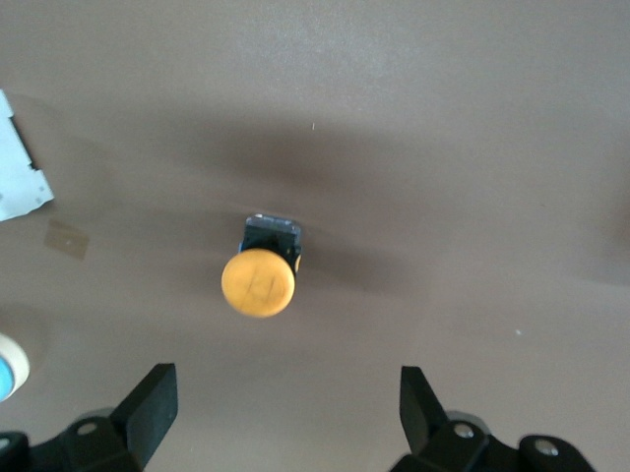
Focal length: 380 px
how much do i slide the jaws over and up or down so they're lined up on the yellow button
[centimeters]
left 2.1cm, up 3.3cm

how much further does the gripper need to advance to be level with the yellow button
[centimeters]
4.2cm

